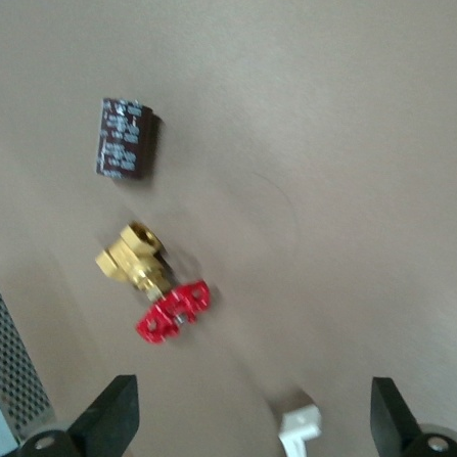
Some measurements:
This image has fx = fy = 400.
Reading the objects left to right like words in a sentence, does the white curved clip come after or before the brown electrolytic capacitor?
after
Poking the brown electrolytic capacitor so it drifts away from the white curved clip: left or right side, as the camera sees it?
right
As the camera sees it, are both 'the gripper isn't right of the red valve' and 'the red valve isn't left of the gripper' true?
no
